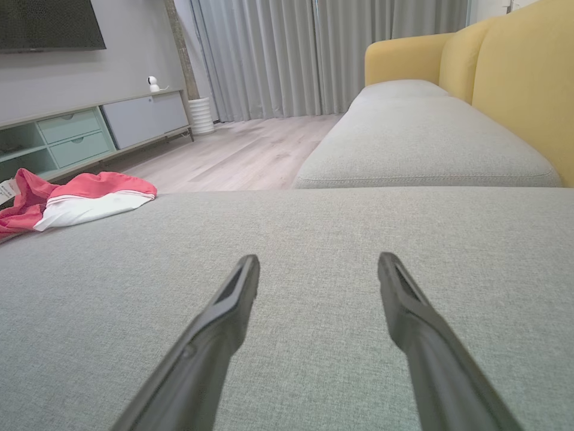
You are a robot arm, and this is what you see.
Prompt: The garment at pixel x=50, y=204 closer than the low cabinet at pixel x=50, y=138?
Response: yep

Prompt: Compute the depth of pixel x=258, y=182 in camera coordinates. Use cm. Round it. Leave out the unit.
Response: 172

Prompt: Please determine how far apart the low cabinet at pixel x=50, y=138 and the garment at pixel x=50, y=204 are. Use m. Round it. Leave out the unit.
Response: 1.84

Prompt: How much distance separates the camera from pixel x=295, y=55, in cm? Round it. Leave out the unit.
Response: 360

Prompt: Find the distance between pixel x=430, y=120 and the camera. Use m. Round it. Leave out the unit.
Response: 0.84

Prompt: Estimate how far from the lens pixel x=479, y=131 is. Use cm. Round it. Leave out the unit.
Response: 70

